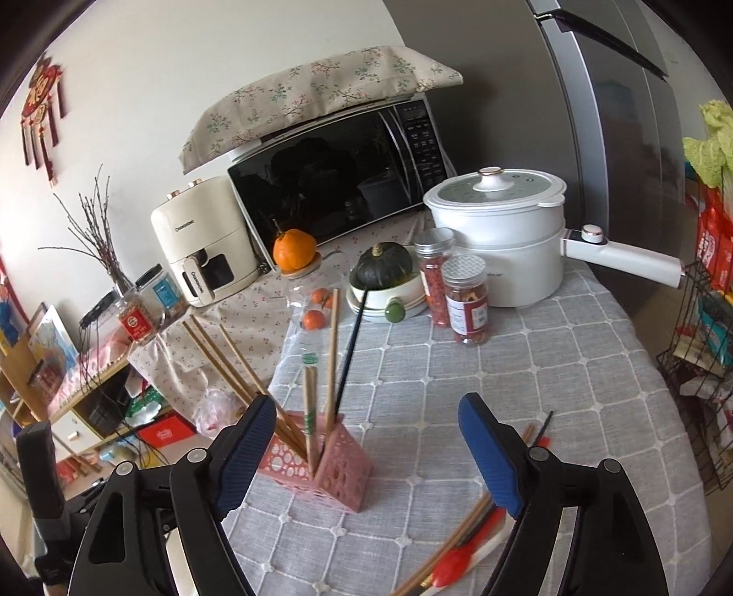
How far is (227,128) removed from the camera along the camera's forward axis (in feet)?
1.25

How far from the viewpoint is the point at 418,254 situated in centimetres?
37.2

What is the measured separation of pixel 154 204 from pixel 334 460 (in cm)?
92.5

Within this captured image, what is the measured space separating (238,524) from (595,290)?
63.9 centimetres

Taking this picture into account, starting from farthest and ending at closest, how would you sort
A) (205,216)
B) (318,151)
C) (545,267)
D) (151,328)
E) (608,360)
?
1. (151,328)
2. (205,216)
3. (318,151)
4. (545,267)
5. (608,360)

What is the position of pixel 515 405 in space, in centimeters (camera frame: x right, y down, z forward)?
(17.3, 9.8, 29.0)

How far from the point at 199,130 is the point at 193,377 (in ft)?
2.04

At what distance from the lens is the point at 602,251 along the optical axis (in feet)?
0.94

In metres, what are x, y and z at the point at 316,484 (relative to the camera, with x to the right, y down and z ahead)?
(-0.041, 0.129, 0.196)

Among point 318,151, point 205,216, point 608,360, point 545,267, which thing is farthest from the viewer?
point 205,216

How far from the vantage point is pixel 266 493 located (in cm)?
29.8

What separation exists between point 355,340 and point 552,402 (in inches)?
12.57

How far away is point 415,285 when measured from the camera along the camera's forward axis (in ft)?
1.43

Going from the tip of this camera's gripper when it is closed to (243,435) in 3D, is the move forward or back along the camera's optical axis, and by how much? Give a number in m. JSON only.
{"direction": "back", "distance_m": 0.047}

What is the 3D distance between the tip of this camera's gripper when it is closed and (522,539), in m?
0.10

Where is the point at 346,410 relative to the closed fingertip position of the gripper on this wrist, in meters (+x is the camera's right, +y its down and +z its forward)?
(-0.032, 0.084, 0.244)

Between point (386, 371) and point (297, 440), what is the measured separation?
0.589ft

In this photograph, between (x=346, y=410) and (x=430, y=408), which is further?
(x=346, y=410)

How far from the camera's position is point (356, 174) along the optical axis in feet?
1.75

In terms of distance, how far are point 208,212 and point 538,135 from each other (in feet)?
2.48

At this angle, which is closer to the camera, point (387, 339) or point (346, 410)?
point (346, 410)

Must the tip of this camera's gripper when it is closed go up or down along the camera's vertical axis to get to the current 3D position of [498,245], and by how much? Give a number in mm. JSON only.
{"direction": "up", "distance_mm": 139}

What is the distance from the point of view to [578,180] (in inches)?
15.59

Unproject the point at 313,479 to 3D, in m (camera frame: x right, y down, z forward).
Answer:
(-0.045, 0.127, 0.200)

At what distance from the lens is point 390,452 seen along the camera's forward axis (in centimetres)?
30.2

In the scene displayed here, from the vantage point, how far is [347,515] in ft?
0.83

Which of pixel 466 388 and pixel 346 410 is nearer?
pixel 466 388
